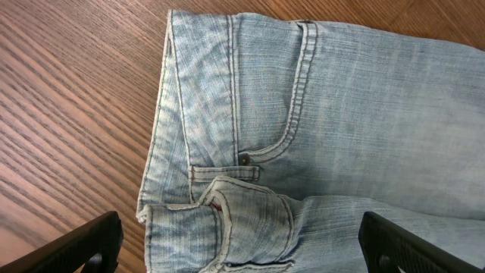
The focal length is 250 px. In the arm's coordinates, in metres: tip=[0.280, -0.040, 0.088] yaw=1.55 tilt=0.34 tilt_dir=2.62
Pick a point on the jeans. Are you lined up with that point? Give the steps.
Jeans: pixel (319, 128)
Going straight down, the gripper lands at: (221, 162)
Offset right in the image ≈ 0.079 m
Offset up in the image ≈ 0.024 m
Image right, in the arm's axes = (cos(yaw), sin(yaw)) = (cos(1.55), sin(1.55)) = (0.021, 1.000)
Image up, in the arm's axes = (-sin(yaw), cos(yaw)) = (-1.000, 0.021)
Move = offset right * image right + offset up * image up = 0.079 * (0.021, 1.000) + 0.024 * (-1.000, 0.021) = (-0.022, 0.080) m
New position = tip + move = (0.280, -0.040) + (-0.022, 0.080) = (0.258, 0.040) m
Length of the move = sqrt((-0.022)^2 + 0.080^2) = 0.083 m
Lined up (within 0.02 m)? 0.083 >= 0.02, so no
